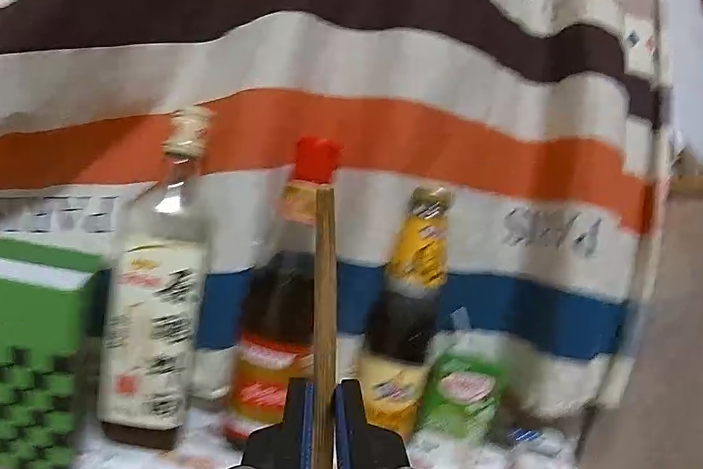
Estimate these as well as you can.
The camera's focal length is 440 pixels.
[request] Does the white label near [157, 281] come after or before the image centre in a left-to-right scan?
[reply] before
[request] In which direction, rightward or leftward from the camera, would a sideways sweep of the white label near [157, 281] bring it into contact with the yellow label near [421, 252]?
[reply] rightward
